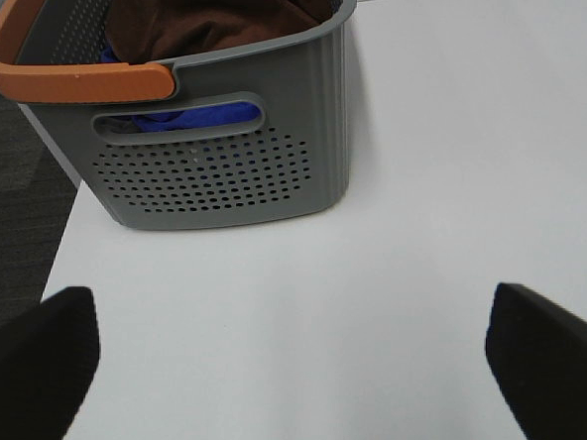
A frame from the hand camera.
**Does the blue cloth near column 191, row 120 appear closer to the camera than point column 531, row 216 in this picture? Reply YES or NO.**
YES

